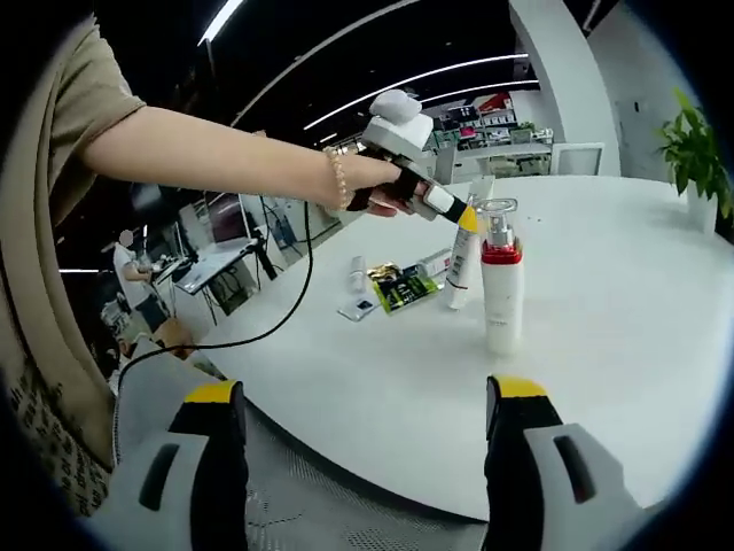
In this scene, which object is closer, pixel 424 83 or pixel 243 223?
pixel 243 223

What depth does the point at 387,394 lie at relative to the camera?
246 mm

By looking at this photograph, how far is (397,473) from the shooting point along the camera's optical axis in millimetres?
159

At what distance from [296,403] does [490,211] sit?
0.993 feet

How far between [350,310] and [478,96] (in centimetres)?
621.1

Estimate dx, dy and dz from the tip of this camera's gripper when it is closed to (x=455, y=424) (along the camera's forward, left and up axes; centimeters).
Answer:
(5.7, -7.4, -8.4)

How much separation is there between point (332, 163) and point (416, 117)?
0.354ft

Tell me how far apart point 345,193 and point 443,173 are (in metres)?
2.035

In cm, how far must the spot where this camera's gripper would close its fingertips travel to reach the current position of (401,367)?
15.9

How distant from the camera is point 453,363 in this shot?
0.251m

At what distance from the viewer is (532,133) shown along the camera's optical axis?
9.543 feet

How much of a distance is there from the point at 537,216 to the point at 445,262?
0.326 m

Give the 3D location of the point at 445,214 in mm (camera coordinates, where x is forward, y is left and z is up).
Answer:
(253, -90, 69)

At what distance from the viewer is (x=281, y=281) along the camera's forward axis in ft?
2.202

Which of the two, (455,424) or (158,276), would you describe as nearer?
(455,424)

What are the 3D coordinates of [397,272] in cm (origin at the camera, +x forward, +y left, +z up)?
(48.6, -6.6, 0.6)

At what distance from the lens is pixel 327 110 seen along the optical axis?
14.574 ft

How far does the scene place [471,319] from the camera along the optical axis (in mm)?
299

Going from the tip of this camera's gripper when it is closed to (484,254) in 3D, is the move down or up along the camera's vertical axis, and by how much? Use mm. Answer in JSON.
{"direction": "up", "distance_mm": 74}

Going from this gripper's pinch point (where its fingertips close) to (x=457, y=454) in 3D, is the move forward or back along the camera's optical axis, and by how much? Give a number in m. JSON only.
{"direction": "forward", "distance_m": 0.029}

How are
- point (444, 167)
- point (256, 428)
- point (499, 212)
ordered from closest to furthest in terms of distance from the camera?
point (499, 212) < point (256, 428) < point (444, 167)

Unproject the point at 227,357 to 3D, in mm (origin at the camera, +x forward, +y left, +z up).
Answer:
(410, 275, -164)

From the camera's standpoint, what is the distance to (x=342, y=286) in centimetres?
51.7

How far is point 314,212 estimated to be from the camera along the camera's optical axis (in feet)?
12.648

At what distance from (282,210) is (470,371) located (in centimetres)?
409.0

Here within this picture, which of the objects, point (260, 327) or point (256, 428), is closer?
point (256, 428)

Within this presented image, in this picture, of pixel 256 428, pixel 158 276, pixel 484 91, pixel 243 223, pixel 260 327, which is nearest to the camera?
pixel 256 428
